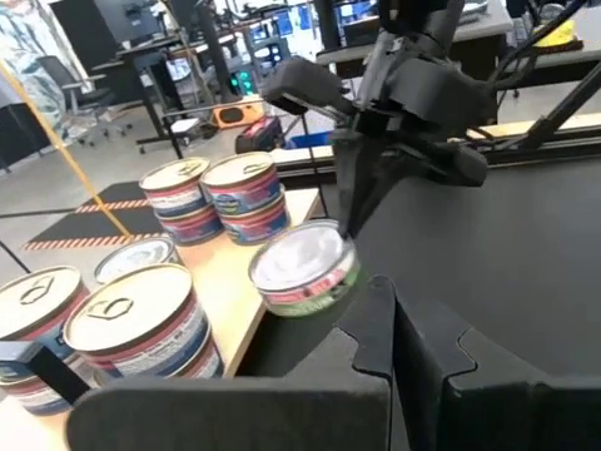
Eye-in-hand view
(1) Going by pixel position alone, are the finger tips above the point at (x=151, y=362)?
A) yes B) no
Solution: A)
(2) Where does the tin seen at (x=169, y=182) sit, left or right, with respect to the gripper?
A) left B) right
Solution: A)
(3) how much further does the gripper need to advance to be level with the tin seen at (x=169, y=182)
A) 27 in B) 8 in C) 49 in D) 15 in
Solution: D)
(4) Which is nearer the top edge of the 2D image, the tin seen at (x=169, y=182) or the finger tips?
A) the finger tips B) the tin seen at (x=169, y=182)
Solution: B)
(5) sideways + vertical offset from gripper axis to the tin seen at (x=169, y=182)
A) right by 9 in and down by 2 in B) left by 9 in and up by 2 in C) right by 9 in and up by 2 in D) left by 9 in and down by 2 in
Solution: D)
